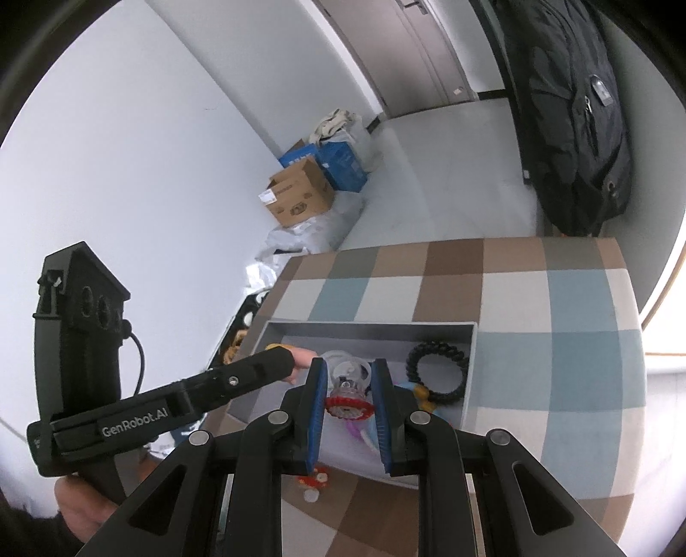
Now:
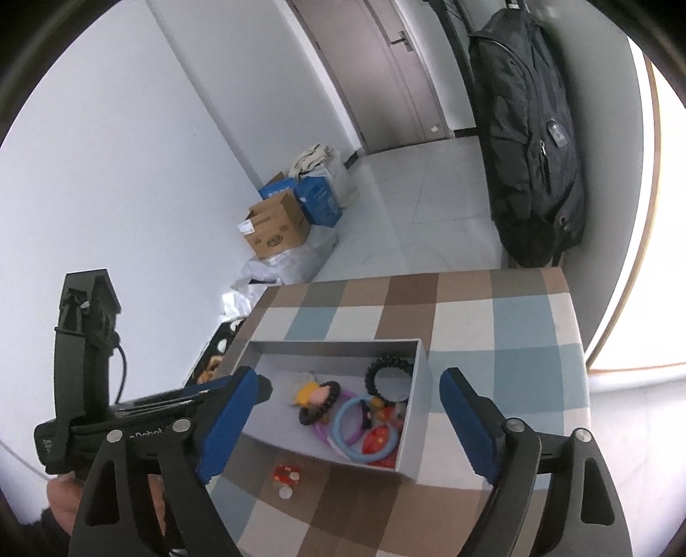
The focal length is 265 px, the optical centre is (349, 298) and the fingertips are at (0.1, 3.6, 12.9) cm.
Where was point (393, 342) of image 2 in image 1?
[440, 326]
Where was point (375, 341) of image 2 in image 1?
[418, 324]
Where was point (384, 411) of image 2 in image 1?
[429, 403]
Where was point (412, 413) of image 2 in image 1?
[469, 405]
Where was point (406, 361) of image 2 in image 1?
[455, 347]
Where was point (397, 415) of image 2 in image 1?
[444, 412]
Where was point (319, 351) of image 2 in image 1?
[350, 332]
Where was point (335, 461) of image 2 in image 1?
[367, 461]
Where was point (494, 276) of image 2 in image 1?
[546, 244]
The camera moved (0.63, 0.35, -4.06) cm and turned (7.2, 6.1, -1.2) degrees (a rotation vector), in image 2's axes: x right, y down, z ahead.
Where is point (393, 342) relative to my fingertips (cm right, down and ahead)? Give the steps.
In image 1: (440, 326)
Lens distortion: too large to triangulate
Depth ≈ 19.2 cm
Right of the camera = (x - centre x) × depth / focal length = (393 - 349) × 19.2 / 265 = 3.2 cm
Down from the camera = (y - centre y) × depth / focal length = (342 - 298) × 19.2 / 265 = 3.2 cm
Offset = (right, down, depth) - fingertips = (3.2, 3.2, 19.2) - (0.1, 3.6, 12.9) = (3.1, -0.4, 6.3) cm
If I closed now, would that point be between the fingertips? no
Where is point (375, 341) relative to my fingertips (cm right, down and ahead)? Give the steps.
In image 1: (418, 324)
Lens distortion: small
Corrected for the turn = (418, 324) rotated by (-7.2, -6.1, 1.2) degrees = (389, 358)
Shift in y = 358 - 341 = 17 px
Pixels from centre = 358 - 298 = 60 px
Depth = (focal length × move down - pixels from centre × move ahead) / shift = (265 × 0.35 - 60 × (-4.06)) / 17 = (92.75 - (-243.6)) / 17 = 336.35 / 17 = 19.8 cm
Right of the camera = (x - centre x) × depth / focal length = (375 - 349) × 19.8 / 265 = 1.9 cm
Down from the camera = (y - centre y) × depth / focal length = (341 - 298) × 19.8 / 265 = 3.2 cm
Offset = (right, down, depth) - fingertips = (1.9, 3.2, 19.8) - (0.1, 3.6, 12.9) = (1.8, -0.4, 6.9) cm
If I closed now, would that point be between the fingertips? no
